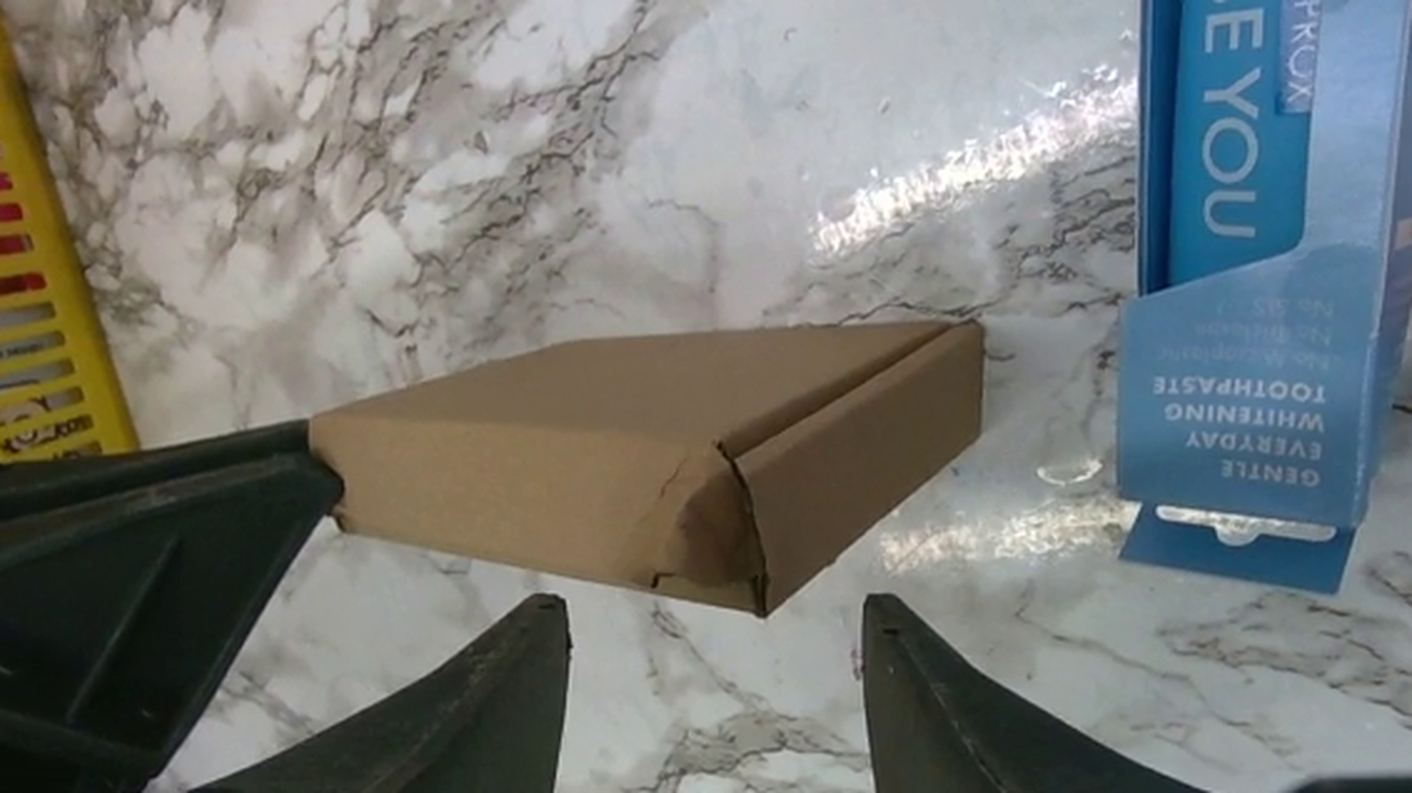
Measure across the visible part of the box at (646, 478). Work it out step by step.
Actual size ~ 13.3 cm
Edge pixels: (346, 495), (946, 462)
Size in pixels = sqrt((946 - 346)**2 + (495 - 462)**2) = 601 px
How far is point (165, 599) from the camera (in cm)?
22.3
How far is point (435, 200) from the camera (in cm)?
30.4
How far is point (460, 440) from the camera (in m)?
0.190
